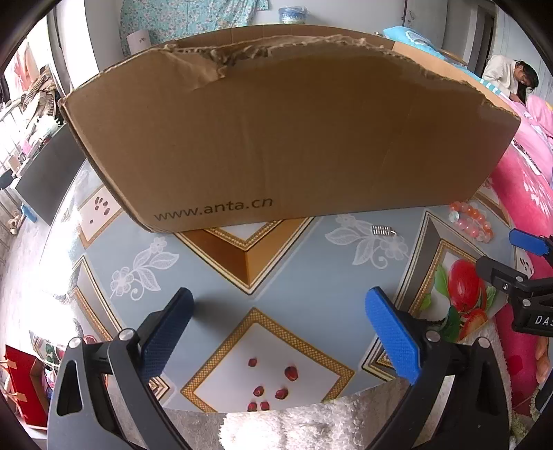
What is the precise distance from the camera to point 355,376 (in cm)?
9.4

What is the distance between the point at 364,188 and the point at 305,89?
80 millimetres

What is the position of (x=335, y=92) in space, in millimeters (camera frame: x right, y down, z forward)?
(24, -58, 71)

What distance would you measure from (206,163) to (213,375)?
0.11 m

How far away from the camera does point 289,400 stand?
8.9cm

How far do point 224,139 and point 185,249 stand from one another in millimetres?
85

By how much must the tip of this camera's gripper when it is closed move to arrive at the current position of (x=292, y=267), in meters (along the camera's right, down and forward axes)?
(0.010, -0.014, 0.001)

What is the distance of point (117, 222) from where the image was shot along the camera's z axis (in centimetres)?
15.4

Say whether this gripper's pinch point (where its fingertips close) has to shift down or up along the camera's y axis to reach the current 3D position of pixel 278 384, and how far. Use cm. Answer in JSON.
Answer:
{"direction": "down", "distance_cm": 4.6}

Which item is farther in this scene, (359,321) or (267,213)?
(267,213)

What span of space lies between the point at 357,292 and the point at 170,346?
0.11m

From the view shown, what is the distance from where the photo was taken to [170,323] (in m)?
0.08

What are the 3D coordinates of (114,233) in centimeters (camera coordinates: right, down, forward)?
(-14.1, 0.0, 14.7)

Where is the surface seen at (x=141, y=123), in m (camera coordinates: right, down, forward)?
(-0.059, -0.048, 0.071)

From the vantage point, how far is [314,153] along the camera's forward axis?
102mm

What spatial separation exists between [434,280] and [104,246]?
265mm

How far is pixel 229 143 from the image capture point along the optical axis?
91 millimetres

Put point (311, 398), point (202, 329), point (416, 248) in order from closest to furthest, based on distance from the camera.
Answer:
point (311, 398) < point (202, 329) < point (416, 248)

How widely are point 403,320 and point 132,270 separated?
0.17 meters

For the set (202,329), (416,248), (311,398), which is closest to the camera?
(311,398)

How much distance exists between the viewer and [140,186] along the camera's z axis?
0.338 ft

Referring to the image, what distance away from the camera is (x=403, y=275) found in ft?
0.41

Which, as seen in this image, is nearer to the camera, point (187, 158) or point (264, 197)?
point (187, 158)

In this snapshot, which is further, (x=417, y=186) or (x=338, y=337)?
(x=417, y=186)

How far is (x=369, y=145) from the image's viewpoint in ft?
0.32

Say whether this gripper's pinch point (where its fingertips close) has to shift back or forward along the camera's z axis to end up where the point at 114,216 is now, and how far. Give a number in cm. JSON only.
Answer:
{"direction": "forward", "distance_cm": 2.7}

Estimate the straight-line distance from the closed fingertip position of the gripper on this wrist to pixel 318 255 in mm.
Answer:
34
